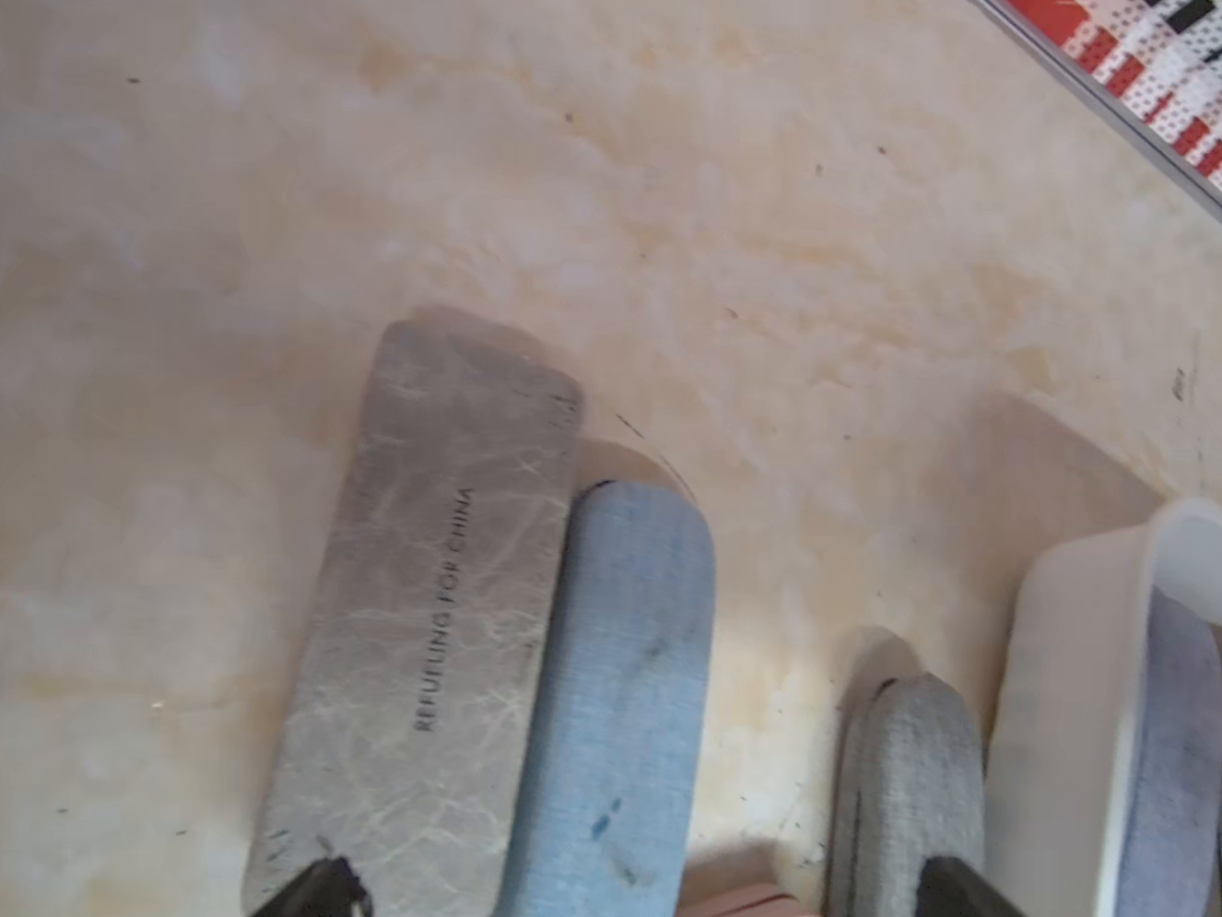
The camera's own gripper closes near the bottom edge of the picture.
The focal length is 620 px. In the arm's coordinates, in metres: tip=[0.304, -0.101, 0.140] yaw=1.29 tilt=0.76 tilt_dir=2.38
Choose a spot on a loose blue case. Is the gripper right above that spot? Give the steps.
Loose blue case: pixel (608, 741)
Where the gripper would land: (497, 787)
Gap right in the picture ≈ 0.033 m
Gap up in the picture ≈ 0.011 m
Picture right, in the arm's axes = (cos(yaw), sin(yaw)) = (cos(1.29), sin(1.29)) = (0.277, 0.961)
Picture up, in the arm's axes = (-sin(yaw), cos(yaw)) = (-0.961, 0.277)
Move = gap right * picture right + gap up * picture up = 0.033 * (0.277, 0.961) + 0.011 * (-0.961, 0.277) = (-0.001, 0.035) m
Goal = tip + move = (0.304, -0.101) + (-0.001, 0.035) = (0.303, -0.066) m
Distance to move = sqrt((-0.001)^2 + 0.035^2) = 0.035 m
Lined up (within 0.02 m)? 0.035 >= 0.02, so no
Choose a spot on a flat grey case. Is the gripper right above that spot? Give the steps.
Flat grey case: pixel (417, 617)
Where the gripper would land: (497, 787)
Gap right in the picture ≈ -0.025 m
Gap up in the picture ≈ 0.045 m
Picture right, in the arm's axes = (cos(yaw), sin(yaw)) = (cos(1.29), sin(1.29)) = (0.277, 0.961)
Picture up, in the arm's axes = (-sin(yaw), cos(yaw)) = (-0.961, 0.277)
Move = gap right * picture right + gap up * picture up = -0.025 * (0.277, 0.961) + 0.045 * (-0.961, 0.277) = (-0.050, -0.012) m
Goal = tip + move = (0.304, -0.101) + (-0.050, -0.012) = (0.254, -0.113) m
Distance to move = sqrt((-0.050)^2 + (-0.012)^2) = 0.051 m
Lined up (within 0.02 m)? 0.051 >= 0.02, so no
